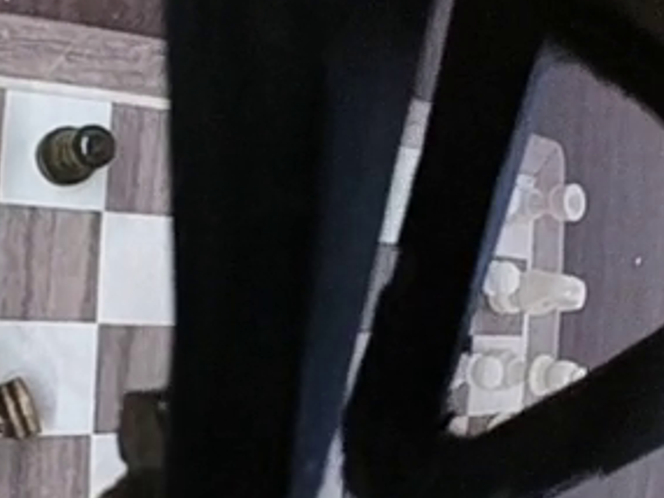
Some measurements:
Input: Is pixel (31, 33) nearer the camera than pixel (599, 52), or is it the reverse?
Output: pixel (599, 52)
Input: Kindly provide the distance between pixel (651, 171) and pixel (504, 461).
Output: 14.9 inches
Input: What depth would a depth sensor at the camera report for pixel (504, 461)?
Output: 3.5 inches
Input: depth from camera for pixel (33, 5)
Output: 8.7 inches
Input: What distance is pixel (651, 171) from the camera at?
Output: 16.8 inches
